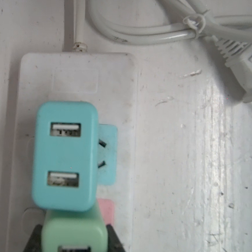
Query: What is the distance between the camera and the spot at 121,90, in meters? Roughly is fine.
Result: 0.13 m
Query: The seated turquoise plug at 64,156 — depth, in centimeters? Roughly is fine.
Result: 7 cm
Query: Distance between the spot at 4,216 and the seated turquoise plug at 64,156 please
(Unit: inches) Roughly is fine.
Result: 4 in
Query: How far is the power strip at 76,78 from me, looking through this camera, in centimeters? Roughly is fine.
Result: 12 cm
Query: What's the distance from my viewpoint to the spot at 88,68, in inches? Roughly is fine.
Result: 5 in
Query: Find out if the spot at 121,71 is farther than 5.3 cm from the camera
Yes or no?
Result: yes
